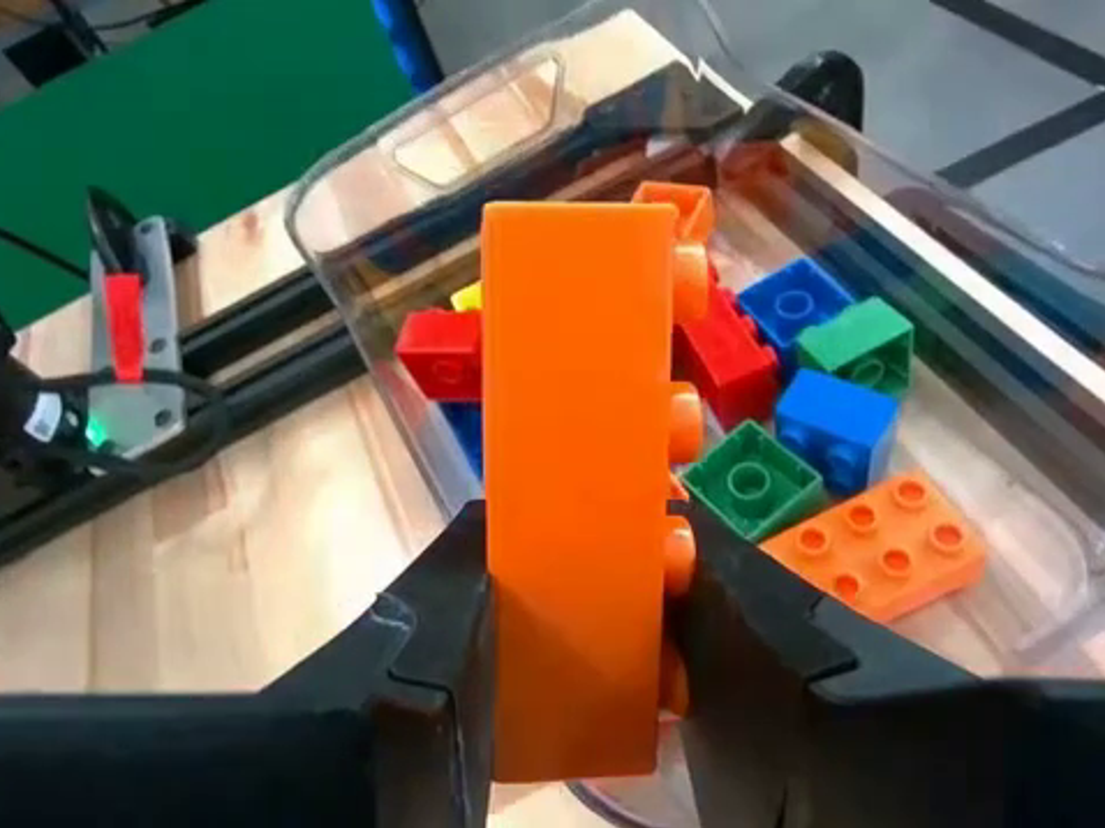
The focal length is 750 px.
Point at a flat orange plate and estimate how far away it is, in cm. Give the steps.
Location: (888, 540)
Edges: (849, 499), (906, 613)
Span in pixels = √((906 - 849)² + (613 - 499)²) = 127 px
Real span ≈ 3.5 cm
Distance = focal length · real span / span in pixels = 750 · 3.5 / 127 = 20.7 cm
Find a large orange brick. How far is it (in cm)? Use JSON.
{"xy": [576, 472], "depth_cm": 7.7}
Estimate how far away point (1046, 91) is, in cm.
148.4
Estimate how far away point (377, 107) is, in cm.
128.8
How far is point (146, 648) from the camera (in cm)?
31.0
